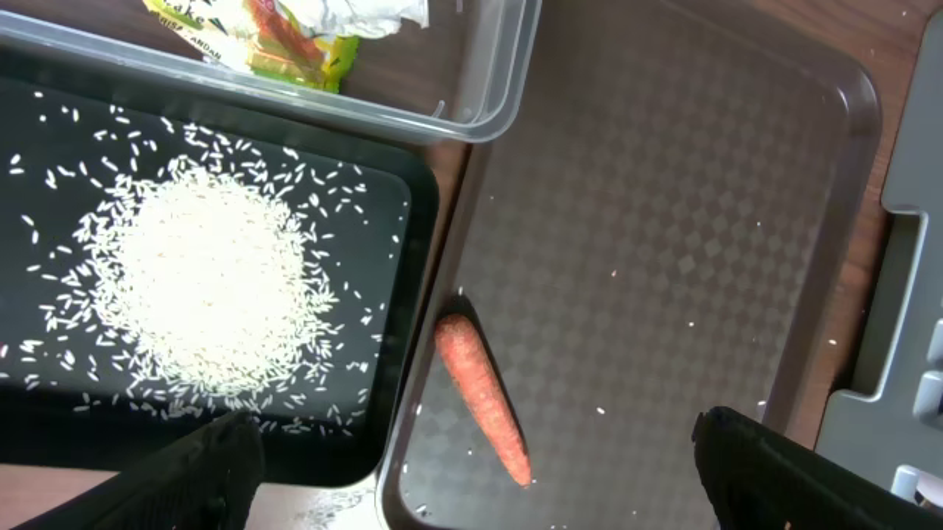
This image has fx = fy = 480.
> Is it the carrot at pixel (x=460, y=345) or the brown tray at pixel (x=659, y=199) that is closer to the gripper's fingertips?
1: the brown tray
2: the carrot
2
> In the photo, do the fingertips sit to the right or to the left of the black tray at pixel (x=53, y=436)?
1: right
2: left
1
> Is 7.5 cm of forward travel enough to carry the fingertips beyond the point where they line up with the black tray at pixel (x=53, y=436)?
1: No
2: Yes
1
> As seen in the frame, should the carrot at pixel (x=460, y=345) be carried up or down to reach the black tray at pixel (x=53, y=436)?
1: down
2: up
1
